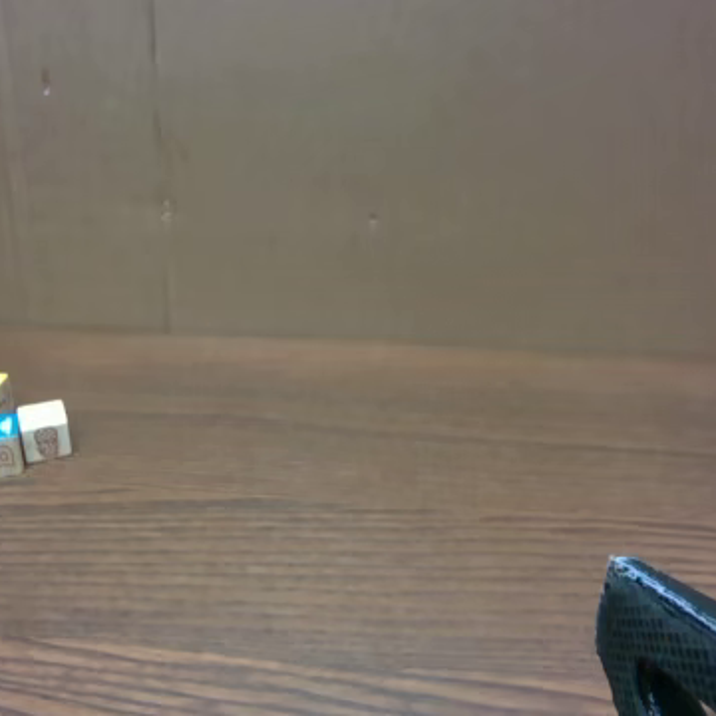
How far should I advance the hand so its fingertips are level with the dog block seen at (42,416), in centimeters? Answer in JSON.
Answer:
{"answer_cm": 31.1}
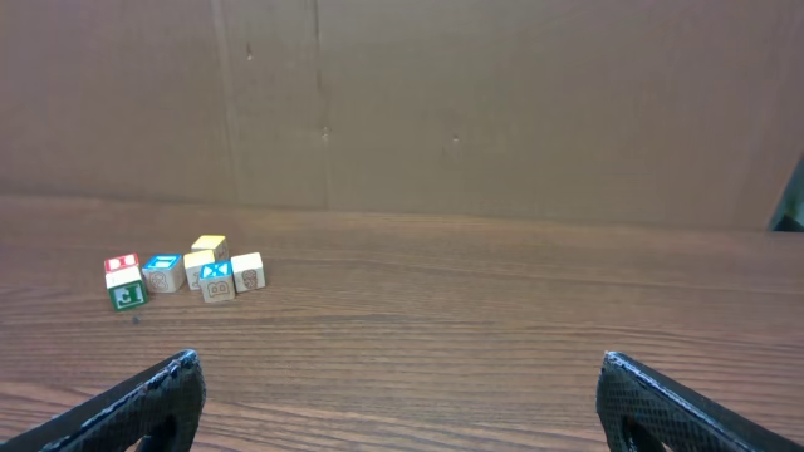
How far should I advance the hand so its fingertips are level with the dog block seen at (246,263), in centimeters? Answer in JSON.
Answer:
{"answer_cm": 31.1}
